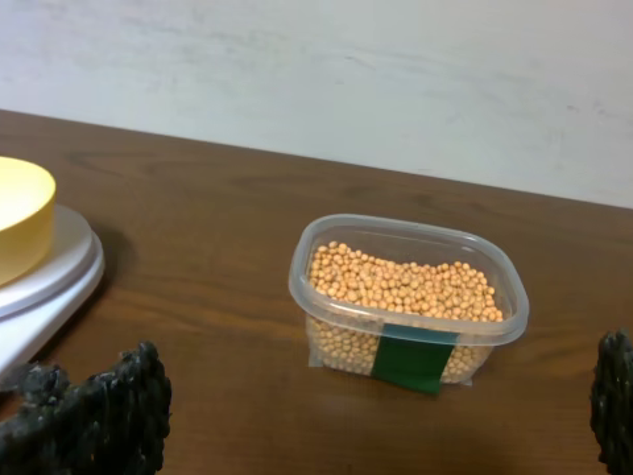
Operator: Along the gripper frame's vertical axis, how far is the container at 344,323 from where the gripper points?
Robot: 0.081 meters down
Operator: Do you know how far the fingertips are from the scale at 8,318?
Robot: 0.284 meters
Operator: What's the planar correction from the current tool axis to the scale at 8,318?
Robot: 0.228 meters to the left and 0.086 meters down
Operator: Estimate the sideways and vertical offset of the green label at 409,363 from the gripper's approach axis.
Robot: 0.024 meters to the right and 0.120 meters down
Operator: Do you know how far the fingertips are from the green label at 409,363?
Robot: 0.192 meters
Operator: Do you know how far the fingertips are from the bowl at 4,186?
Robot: 0.346 meters
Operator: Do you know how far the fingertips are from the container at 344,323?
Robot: 0.159 meters
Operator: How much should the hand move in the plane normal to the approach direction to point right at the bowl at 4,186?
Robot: 0.267 meters to the left and 0.024 meters down
